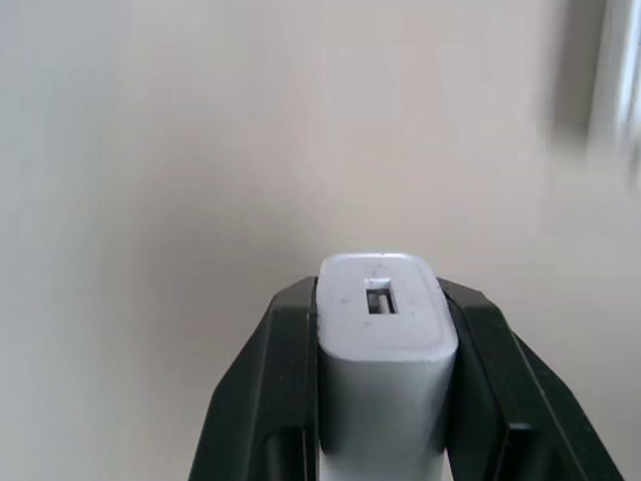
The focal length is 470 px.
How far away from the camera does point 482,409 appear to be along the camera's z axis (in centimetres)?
6.2

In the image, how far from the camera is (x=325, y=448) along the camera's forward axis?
0.075 metres

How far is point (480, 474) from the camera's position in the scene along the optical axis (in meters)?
0.062

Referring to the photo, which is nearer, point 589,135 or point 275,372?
point 275,372

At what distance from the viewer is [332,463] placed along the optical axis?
2.98 inches

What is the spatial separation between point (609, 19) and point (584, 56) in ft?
0.051

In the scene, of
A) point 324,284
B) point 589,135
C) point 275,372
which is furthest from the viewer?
point 589,135

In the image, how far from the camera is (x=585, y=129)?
17.4cm

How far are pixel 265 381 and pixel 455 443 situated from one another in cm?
3.2

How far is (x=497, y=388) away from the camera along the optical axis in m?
0.062

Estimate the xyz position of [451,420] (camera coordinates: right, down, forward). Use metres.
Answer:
(0.021, 0.029, 0.073)

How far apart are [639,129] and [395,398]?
159 millimetres

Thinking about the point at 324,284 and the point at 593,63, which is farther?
the point at 593,63

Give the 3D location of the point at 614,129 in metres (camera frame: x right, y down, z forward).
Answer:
(0.109, -0.041, 0.172)

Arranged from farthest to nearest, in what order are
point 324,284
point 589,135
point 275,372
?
point 589,135, point 324,284, point 275,372

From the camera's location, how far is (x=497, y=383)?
62 millimetres

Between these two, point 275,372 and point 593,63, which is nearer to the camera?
point 275,372

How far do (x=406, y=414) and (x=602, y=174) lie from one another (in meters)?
0.146

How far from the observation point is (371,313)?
8.0 cm

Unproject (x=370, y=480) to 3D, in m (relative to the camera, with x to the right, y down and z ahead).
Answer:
(0.008, 0.040, 0.076)

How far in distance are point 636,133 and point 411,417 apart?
0.157m

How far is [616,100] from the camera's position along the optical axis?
17.2 cm
